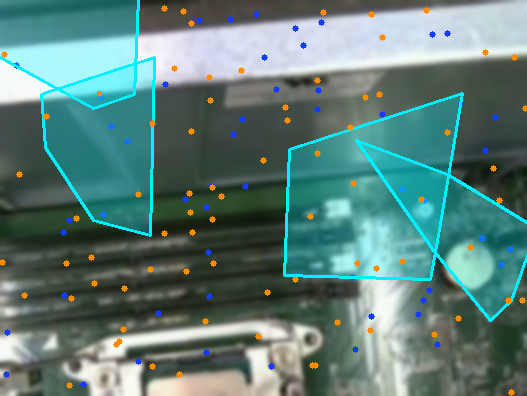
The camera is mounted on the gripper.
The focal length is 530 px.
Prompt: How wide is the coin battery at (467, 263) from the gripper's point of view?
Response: Somewhere near 0.9 inches.

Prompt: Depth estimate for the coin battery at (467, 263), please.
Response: The camera is 8.2 inches from the coin battery at (467, 263).

